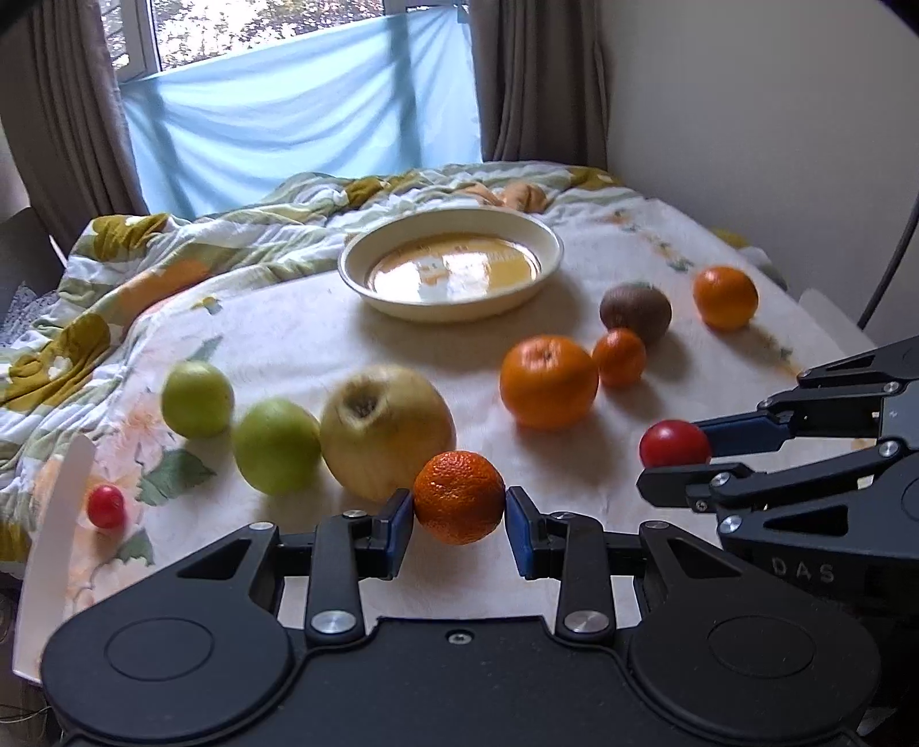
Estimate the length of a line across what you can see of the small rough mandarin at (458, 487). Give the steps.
True size ≈ 3.2 cm
Endpoints: (454, 451), (466, 544)
Size in pixels = √((466 − 454)² + (544 − 451)²) = 94 px
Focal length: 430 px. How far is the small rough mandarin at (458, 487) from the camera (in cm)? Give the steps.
Depth = focal length × true size ÷ size in pixels = 430 × 3.2 ÷ 94 = 14.6 cm
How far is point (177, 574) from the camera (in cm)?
6.8
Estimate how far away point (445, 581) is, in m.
0.190
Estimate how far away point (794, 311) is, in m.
0.307
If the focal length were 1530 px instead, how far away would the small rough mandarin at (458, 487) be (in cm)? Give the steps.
Depth = focal length × true size ÷ size in pixels = 1530 × 3.2 ÷ 94 = 52.1 cm
